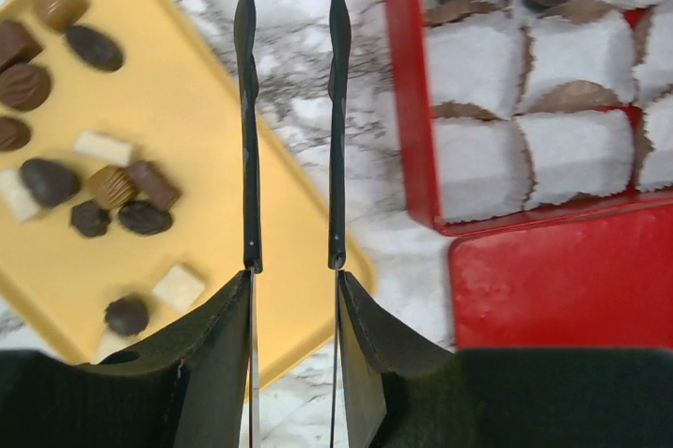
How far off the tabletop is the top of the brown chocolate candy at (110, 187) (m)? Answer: 0.033 m
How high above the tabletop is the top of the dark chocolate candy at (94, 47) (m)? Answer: 0.026 m
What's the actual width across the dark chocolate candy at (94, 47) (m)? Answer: 0.021 m
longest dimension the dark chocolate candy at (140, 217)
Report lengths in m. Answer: 0.031 m
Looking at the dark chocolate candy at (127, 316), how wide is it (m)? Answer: 0.029 m
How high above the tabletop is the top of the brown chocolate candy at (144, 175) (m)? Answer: 0.035 m
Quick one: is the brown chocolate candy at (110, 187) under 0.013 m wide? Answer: no
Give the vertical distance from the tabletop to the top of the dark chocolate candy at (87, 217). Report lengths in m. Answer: 0.032 m
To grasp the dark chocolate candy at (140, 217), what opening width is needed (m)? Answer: 0.022 m
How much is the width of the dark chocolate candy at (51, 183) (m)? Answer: 0.035 m
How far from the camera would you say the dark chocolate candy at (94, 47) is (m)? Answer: 0.256 m
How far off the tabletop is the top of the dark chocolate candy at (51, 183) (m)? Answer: 0.038 m
